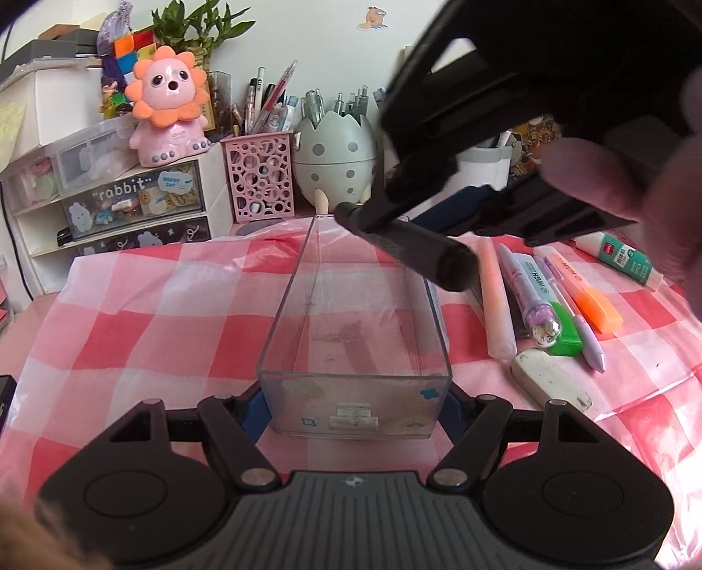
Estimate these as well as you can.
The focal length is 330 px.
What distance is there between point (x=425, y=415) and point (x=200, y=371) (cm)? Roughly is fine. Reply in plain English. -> The distance of point (x=425, y=415) from point (x=200, y=371) is about 12 cm.
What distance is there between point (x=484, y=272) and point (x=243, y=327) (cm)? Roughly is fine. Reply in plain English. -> The distance of point (x=484, y=272) from point (x=243, y=327) is about 18 cm.
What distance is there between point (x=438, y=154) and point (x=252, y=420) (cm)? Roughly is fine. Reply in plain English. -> The distance of point (x=438, y=154) from point (x=252, y=420) is about 11 cm.
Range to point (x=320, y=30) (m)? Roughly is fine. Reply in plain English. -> The depth of point (x=320, y=30) is 0.29 m.
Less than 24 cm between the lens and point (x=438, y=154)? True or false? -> true
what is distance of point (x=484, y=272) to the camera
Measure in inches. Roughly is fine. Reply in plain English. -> Measured from the camera, point (x=484, y=272) is 9 in away.
